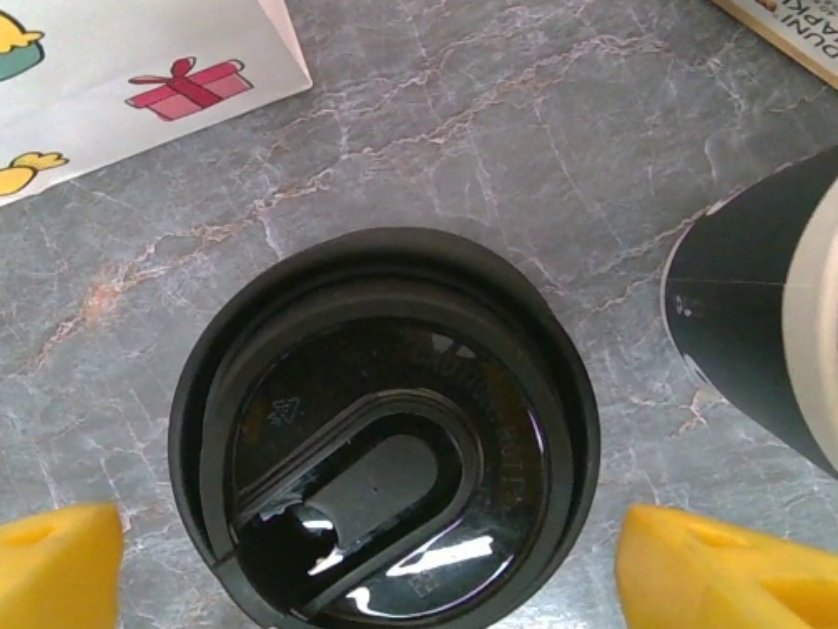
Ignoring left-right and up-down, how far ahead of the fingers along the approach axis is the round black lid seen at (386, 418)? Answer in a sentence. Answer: Only counting the approach direction, the round black lid seen at (386, 418) is forward of the fingertip plane by 3.2 centimetres.
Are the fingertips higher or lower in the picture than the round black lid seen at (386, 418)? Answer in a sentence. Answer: In the picture, the fingertips appear lower than the round black lid seen at (386, 418).
